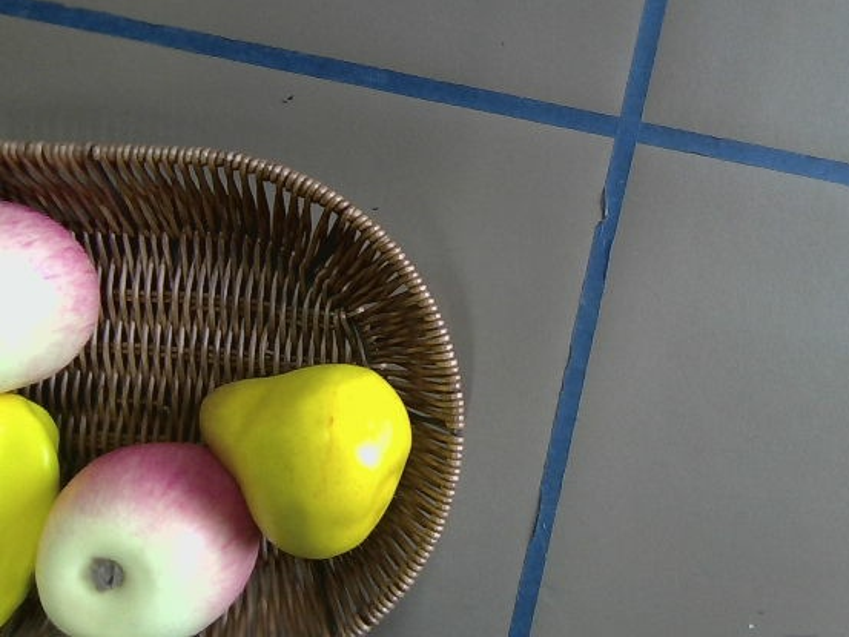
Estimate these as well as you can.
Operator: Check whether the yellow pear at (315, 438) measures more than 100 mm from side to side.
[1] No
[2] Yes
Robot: [1]
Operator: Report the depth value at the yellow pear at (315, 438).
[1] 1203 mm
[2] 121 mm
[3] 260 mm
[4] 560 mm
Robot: [3]
